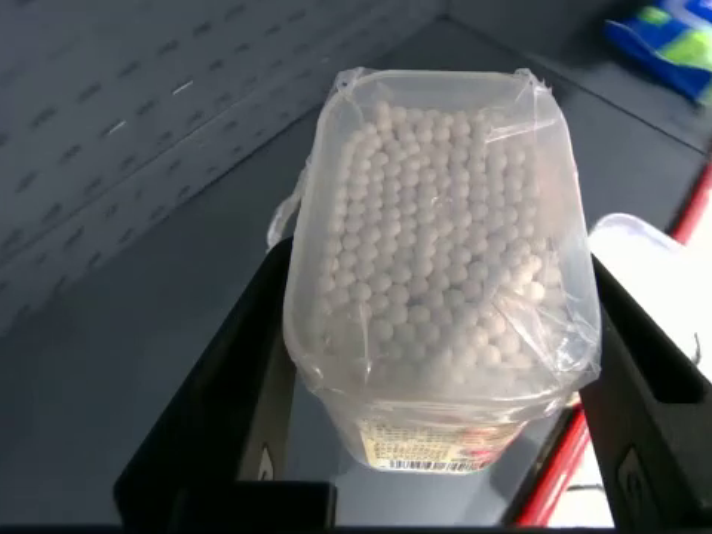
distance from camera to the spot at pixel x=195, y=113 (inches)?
Around 12.5 inches.
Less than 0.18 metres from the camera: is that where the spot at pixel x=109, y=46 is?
no
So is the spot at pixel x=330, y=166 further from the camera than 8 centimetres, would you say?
yes
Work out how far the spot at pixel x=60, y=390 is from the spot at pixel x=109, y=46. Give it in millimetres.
It comes to 192 millimetres.
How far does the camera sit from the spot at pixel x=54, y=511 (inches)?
10.3 inches.
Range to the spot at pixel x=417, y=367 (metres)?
0.097 metres from the camera.
